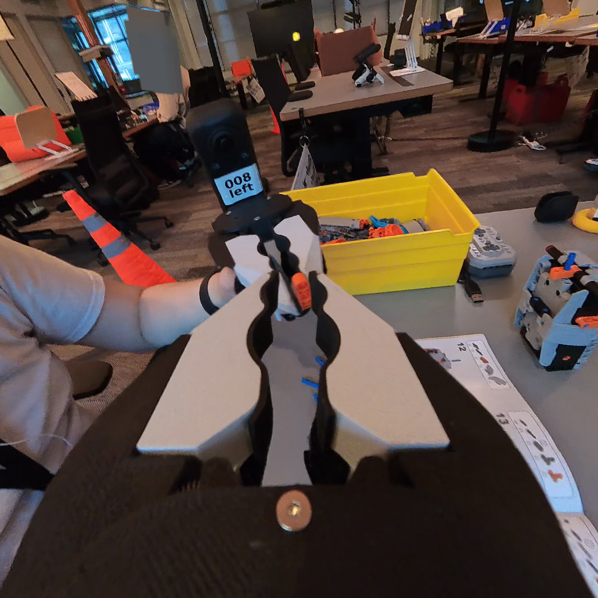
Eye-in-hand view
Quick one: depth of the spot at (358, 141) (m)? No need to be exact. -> Around 1.5 meters.
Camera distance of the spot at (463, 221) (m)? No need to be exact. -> Around 0.4 meters.
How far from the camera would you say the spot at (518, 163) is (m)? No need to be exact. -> Around 2.4 meters.
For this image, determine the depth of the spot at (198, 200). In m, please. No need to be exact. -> Around 3.0 meters.
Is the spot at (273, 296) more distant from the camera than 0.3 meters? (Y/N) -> N.
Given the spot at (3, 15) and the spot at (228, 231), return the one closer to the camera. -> The spot at (228, 231).
